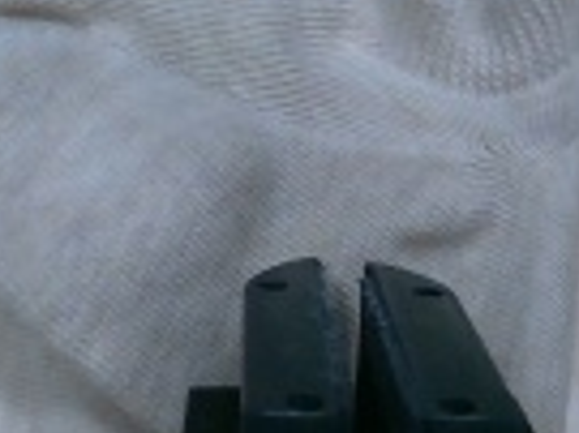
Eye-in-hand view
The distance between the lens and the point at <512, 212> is 10.8 cm.
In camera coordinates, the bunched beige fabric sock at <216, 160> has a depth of 9.8 cm.
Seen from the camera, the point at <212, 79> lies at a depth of 10.4 cm.
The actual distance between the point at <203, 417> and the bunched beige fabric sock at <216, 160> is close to 2.8 cm.
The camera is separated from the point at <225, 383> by 9.6 cm.
